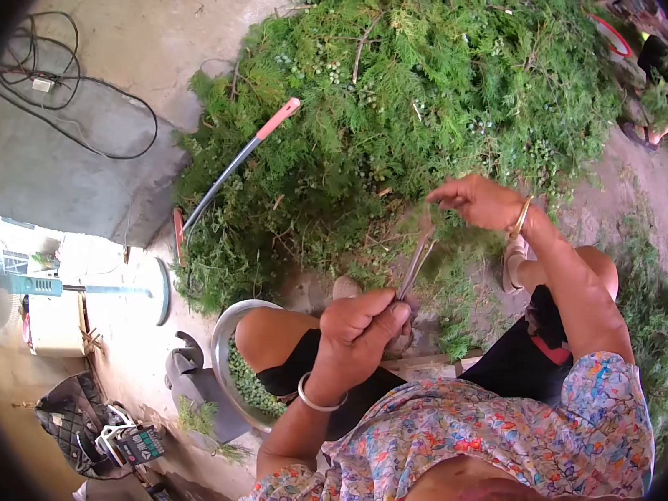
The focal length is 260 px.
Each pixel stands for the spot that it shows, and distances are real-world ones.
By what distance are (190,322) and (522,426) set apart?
1276mm

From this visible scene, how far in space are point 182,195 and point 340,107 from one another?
27.32 inches

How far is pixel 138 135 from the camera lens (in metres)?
0.720

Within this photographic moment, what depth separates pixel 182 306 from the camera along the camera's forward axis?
3.633 feet

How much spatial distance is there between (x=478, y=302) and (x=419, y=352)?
22.6cm

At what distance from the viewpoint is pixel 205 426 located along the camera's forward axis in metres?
0.655

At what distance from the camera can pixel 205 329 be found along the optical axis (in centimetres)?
102.3

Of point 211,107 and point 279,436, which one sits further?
point 211,107

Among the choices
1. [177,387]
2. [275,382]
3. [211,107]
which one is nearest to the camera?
[275,382]

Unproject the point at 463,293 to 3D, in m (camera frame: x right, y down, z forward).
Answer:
(0.368, 0.127, 0.660)

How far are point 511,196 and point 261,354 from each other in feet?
1.383

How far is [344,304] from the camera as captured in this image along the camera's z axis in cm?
20.9

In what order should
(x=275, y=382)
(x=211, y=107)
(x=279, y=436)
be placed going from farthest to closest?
1. (x=211, y=107)
2. (x=275, y=382)
3. (x=279, y=436)

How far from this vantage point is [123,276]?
4.807 ft

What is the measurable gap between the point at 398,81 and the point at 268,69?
0.352 metres

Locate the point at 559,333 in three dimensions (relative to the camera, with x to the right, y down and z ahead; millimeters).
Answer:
(295, 115, 227)

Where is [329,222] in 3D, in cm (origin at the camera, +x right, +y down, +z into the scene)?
(-1.6, -8.7, 81.0)

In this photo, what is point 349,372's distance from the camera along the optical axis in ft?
0.655

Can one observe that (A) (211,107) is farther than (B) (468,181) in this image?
Yes

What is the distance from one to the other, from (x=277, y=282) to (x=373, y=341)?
0.736 metres

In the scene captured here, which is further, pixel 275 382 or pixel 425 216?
pixel 425 216

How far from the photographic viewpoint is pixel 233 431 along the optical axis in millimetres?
674

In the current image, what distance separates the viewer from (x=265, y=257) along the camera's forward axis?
0.893 meters
